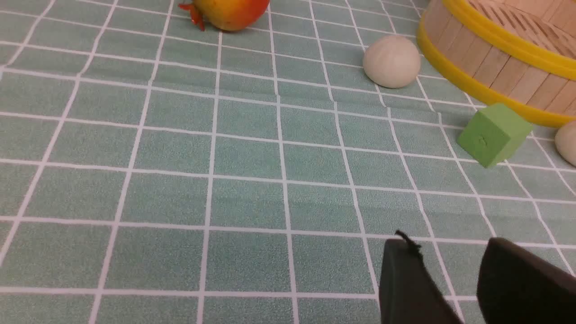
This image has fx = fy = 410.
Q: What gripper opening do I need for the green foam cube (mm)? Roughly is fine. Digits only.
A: 44
